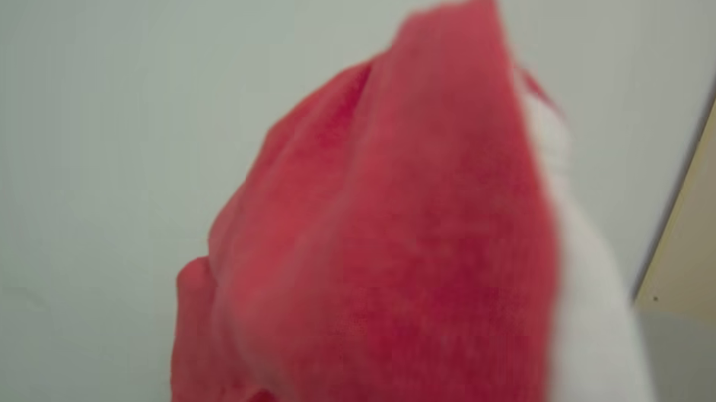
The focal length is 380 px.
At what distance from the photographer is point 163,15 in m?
0.37

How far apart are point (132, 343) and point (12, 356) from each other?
0.368 ft

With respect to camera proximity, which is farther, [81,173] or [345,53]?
[345,53]

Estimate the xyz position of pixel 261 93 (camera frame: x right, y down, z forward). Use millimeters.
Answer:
(-101, -112, 421)

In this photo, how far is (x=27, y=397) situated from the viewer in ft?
1.34

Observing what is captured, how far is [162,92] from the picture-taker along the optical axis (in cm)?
38.8

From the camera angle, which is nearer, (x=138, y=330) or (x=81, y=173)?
(x=81, y=173)

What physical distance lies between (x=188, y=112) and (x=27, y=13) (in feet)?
0.46

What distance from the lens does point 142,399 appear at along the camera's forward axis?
0.46 meters

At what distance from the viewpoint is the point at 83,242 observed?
393 millimetres

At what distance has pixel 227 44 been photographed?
397mm

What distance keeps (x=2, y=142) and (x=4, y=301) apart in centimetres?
15.9

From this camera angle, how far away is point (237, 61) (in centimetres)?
40.5

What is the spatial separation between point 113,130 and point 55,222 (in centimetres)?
10.7

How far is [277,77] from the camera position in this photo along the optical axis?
42.2 cm

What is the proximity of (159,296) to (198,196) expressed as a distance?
0.13 metres

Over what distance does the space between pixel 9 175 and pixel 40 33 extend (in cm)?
12.8

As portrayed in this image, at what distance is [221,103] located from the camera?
40.9cm

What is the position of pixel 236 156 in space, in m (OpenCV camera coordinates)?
(-0.131, -0.047, 0.428)

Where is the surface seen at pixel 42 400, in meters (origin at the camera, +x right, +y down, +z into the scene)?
(-0.360, 0.226, 0.415)
